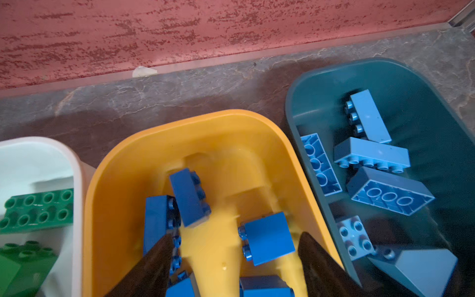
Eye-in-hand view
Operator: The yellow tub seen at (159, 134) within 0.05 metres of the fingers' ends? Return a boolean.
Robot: False
